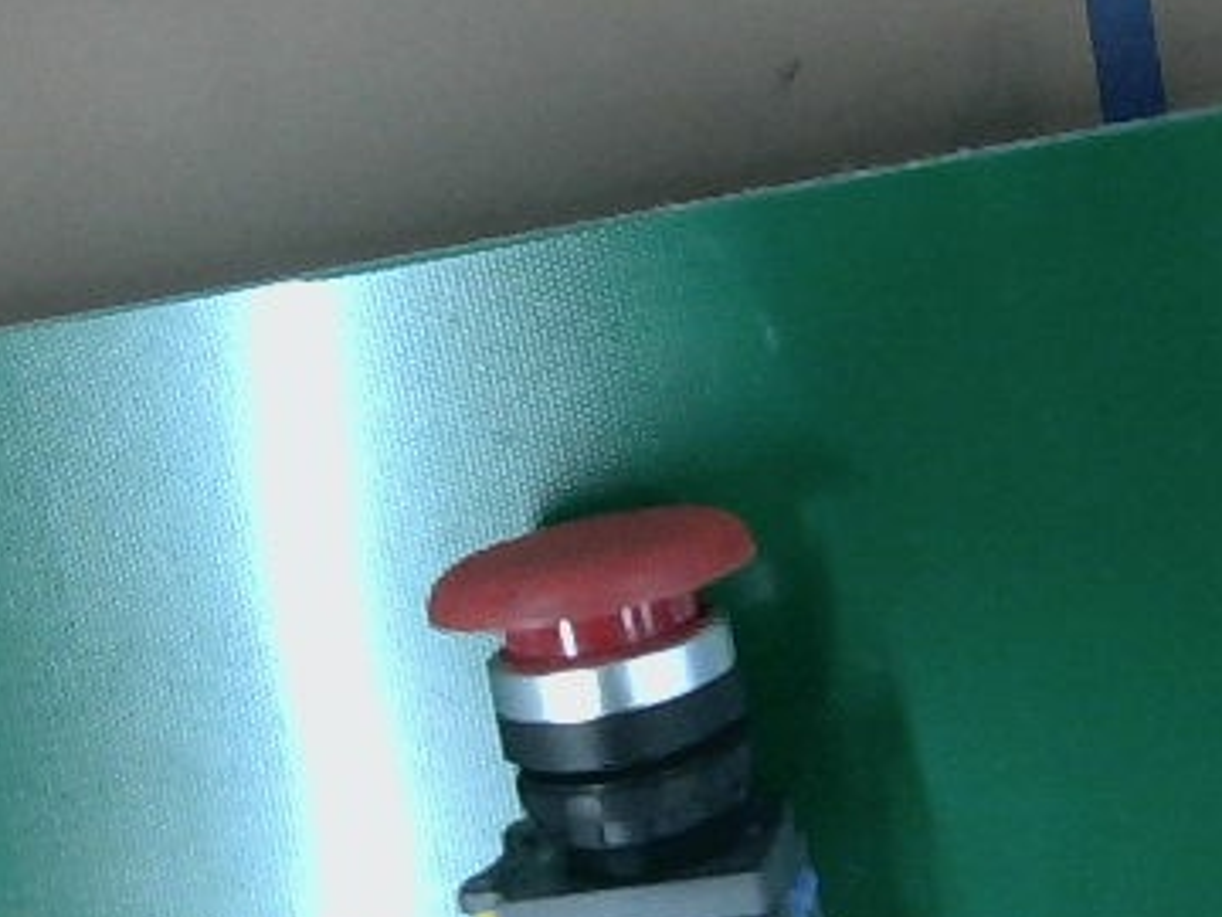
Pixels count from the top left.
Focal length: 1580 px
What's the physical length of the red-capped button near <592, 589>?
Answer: Roughly 3.9 cm
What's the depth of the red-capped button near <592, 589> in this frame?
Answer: Roughly 18.3 cm
